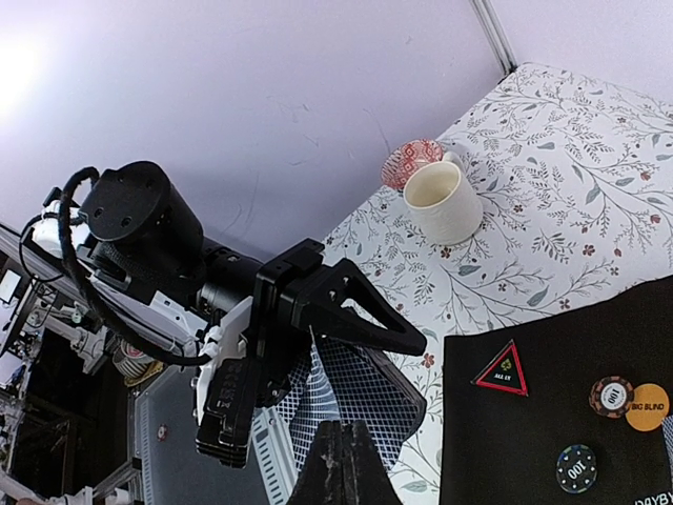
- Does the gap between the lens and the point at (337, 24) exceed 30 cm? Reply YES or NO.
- YES
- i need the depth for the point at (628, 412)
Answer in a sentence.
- The depth of the point at (628, 412) is 24.7 cm.
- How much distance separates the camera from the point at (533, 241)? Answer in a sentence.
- As far as I can tell, the point at (533, 241) is 43.0 cm from the camera.
